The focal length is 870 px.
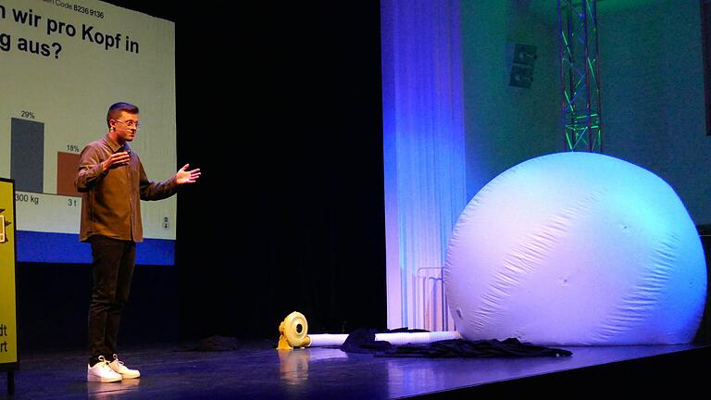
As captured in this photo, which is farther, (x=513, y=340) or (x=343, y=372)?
(x=513, y=340)

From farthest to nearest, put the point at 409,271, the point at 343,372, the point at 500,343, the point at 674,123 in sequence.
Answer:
the point at 674,123 → the point at 409,271 → the point at 500,343 → the point at 343,372

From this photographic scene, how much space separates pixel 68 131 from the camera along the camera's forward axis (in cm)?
699

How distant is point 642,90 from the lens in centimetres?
1095

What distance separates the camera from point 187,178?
4082 mm

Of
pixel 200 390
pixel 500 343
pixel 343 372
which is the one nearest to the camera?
pixel 200 390

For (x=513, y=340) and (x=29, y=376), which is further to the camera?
(x=513, y=340)

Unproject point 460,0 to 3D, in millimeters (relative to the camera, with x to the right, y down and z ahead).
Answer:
(1158, -2198, 9617)

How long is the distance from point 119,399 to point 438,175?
5.52 m

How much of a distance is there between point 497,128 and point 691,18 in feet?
9.10

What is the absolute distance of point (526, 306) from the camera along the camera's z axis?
5.65 metres

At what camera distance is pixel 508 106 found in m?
10.5

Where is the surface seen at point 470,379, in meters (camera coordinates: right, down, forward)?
(0.49, 0.77, 3.75)

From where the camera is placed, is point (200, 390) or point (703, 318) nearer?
point (200, 390)

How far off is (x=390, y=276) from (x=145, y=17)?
3222 mm

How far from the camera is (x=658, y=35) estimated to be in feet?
35.6

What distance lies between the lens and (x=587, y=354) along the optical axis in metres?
5.09

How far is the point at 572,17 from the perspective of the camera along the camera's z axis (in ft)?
34.7

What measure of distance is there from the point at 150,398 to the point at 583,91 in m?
8.67

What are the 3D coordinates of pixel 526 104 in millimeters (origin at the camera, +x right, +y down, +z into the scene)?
(2134, -1197, 10906)

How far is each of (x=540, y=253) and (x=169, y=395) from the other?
2965 millimetres

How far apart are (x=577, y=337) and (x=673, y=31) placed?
641cm

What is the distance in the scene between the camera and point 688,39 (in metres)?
10.6
